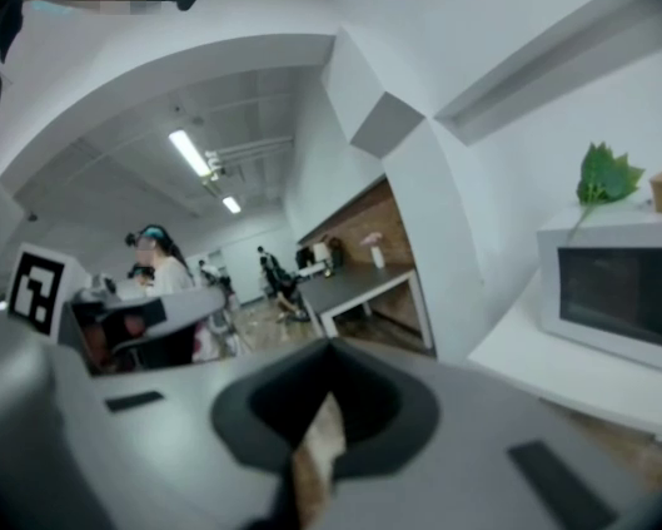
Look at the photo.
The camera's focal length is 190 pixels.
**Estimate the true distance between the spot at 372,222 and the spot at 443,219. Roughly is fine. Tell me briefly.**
Best guess: 1.0 meters.

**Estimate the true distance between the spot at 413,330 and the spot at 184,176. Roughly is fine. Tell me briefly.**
Best guess: 4.8 meters.

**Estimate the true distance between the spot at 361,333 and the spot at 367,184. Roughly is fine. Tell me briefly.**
Best guess: 1.6 meters.

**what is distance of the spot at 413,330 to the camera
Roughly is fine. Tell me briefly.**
1.7 meters or so.

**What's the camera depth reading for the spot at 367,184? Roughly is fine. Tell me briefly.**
Maybe 1.3 meters.

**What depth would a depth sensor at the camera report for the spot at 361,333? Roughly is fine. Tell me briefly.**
Around 2.1 meters.

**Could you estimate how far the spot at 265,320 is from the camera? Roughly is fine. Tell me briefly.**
About 3.8 meters.

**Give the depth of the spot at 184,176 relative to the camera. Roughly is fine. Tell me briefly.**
About 3.1 meters.

